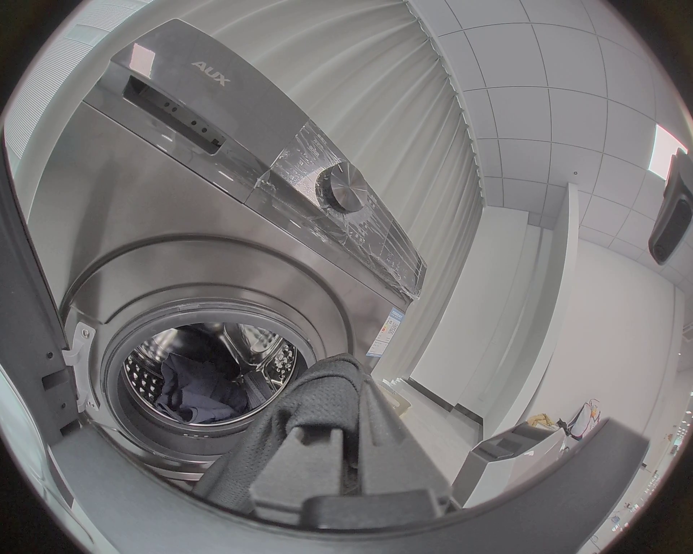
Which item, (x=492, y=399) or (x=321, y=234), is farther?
(x=492, y=399)

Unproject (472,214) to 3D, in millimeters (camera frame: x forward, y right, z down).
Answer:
(2080, 1641, -804)

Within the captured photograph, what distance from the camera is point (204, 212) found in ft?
0.439

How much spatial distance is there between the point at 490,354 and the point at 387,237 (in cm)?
251.7

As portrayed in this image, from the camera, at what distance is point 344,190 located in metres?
0.198

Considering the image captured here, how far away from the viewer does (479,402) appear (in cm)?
173.9

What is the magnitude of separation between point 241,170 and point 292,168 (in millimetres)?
49

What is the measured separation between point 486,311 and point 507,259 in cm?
76.0

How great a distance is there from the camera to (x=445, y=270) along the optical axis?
1904 millimetres

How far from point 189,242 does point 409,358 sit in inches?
91.03

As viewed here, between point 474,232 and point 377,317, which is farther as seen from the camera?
point 474,232

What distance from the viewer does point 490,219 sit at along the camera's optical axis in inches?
89.99

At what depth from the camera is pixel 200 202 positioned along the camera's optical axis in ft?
0.423

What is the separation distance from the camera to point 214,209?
13.9 centimetres

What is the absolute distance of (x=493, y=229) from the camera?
2.220 m

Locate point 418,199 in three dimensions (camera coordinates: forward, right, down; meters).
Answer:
(1.191, 0.505, -0.534)

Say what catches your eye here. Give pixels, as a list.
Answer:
- cloth [317, 405]

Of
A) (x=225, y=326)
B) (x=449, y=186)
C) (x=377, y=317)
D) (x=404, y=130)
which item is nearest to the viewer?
(x=377, y=317)
